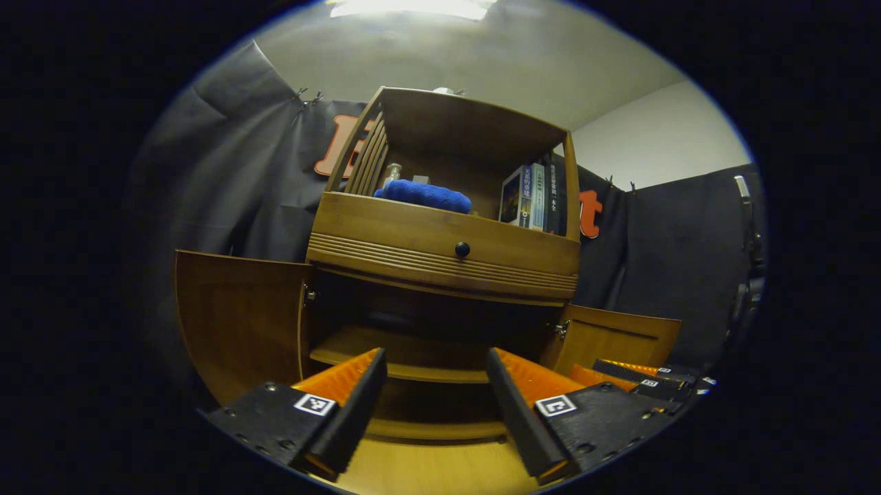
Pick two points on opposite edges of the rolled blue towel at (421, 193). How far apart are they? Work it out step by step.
Real size ≈ 17.1 cm
Opposite edges: (383, 187), (471, 203)
Size in pixels = sqrt((471 - 383)^2 + (203 - 187)^2) = 89 px
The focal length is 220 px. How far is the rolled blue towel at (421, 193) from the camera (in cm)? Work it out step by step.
Distance from the camera = focal length * real size / size in pixels = 220 * 17.1 / 89 = 42.3 cm
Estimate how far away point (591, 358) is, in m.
0.27
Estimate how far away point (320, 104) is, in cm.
68.4
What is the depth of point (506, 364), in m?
0.11
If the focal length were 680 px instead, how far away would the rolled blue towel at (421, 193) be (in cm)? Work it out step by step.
Distance from the camera = focal length * real size / size in pixels = 680 * 17.1 / 89 = 130.7 cm
